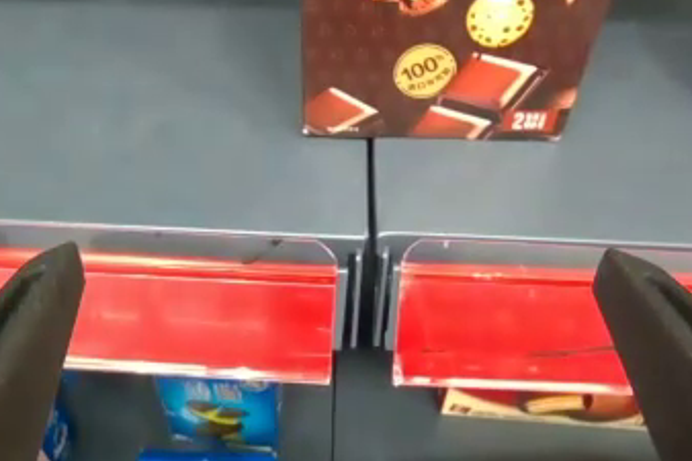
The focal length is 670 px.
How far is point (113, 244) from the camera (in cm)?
22.0
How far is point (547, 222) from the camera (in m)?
0.216
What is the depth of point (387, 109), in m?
0.233
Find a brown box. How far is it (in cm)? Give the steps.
Pixel: (455, 5)
Endpoints: (304, 29), (596, 29)
Span in the image = 596 - 304 = 292 px
Real span ≈ 9.2 cm
Distance from the camera = focal length × real span / span in the image = 670 × 9.2 / 292 = 21.1 cm
